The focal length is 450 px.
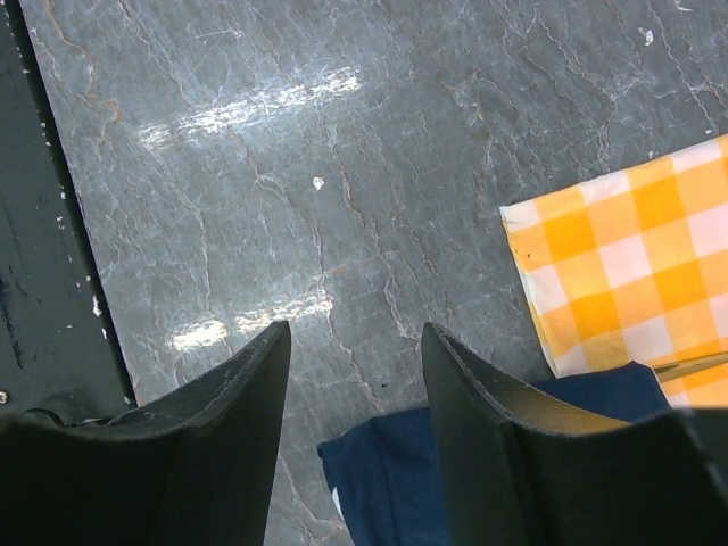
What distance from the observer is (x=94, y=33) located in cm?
26.3

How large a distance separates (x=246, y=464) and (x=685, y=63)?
0.990 feet

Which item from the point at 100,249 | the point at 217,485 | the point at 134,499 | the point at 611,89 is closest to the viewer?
the point at 134,499

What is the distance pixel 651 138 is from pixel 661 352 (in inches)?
4.93

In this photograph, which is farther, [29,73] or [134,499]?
[29,73]

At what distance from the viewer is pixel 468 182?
26.1 cm

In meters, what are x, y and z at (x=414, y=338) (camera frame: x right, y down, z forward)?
(0.032, 0.040, 0.273)

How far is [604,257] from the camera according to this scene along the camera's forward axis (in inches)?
9.98

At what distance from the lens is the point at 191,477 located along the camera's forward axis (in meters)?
0.064

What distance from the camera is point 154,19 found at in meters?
0.260

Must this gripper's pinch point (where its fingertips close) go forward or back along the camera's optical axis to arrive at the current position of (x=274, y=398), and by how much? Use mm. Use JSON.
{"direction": "back", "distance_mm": 28}

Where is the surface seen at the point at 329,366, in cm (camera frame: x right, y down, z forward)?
(-2.0, 5.8, 27.8)

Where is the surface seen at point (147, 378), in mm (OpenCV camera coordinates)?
(-139, 67, 286)

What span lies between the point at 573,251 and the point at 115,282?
279 millimetres

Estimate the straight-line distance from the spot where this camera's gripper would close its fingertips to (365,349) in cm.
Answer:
12.9

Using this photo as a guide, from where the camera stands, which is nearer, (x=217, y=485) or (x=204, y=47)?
(x=217, y=485)

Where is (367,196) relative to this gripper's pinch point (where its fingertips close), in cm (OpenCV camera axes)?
(0.6, -6.7, 11.6)

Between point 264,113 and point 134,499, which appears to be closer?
point 134,499

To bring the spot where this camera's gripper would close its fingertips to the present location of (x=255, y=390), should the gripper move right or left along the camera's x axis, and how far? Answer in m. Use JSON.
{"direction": "left", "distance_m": 0.022}

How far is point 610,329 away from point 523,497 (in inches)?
9.25

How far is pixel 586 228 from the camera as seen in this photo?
25.1cm

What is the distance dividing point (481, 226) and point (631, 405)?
0.416 feet

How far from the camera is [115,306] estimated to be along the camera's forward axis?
0.281 m

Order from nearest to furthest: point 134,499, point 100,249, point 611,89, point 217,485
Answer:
1. point 134,499
2. point 217,485
3. point 611,89
4. point 100,249

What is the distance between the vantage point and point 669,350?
261mm

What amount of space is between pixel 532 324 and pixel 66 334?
29.4 centimetres

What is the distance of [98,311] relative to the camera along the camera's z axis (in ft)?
0.924
